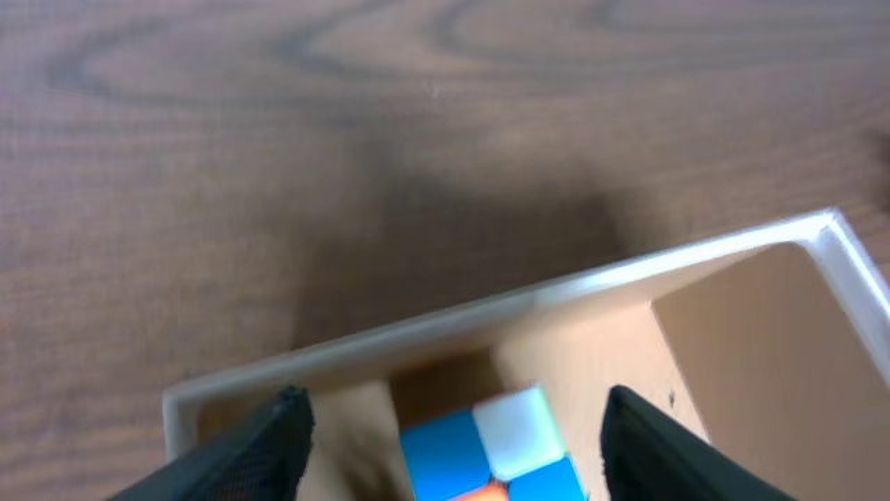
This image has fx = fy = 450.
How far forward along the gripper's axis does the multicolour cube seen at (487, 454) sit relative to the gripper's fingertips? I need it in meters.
roughly 0.028 m

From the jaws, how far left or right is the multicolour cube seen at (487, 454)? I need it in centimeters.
1.3 cm to the right

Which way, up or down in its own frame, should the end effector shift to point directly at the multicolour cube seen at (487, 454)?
down

